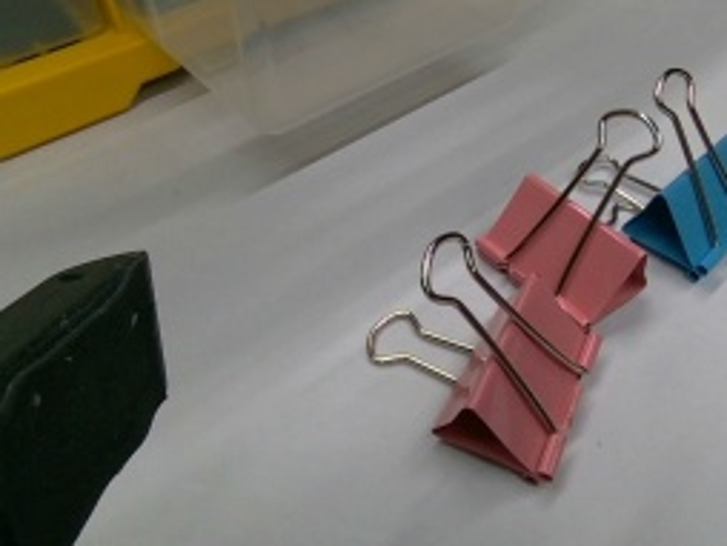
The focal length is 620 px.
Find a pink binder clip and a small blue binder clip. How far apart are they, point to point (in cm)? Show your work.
Pink binder clip: at (510, 407), depth: about 13.6 cm
Small blue binder clip: at (699, 212), depth: about 17.8 cm
Gap across the image: about 7.6 cm
Depth gap = 17.8 - 13.6 = 4.2 cm
Total distance = sqrt(gap across the image^2 + depth gap^2) = sqrt(7.6^2 + 4.2^2) = 8.7 cm
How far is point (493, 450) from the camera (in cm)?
14.0
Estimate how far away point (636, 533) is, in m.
0.13
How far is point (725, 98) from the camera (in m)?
0.24
